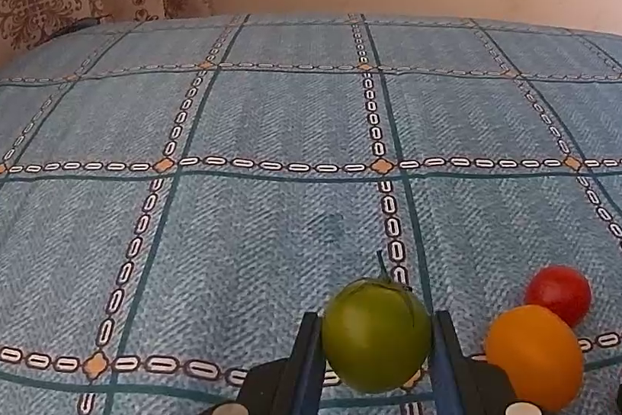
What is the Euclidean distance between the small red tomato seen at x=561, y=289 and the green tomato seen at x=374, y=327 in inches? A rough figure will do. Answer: 4 inches
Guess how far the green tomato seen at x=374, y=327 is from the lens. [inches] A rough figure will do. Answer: 4 inches
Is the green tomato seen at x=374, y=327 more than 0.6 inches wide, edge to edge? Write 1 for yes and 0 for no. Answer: 1
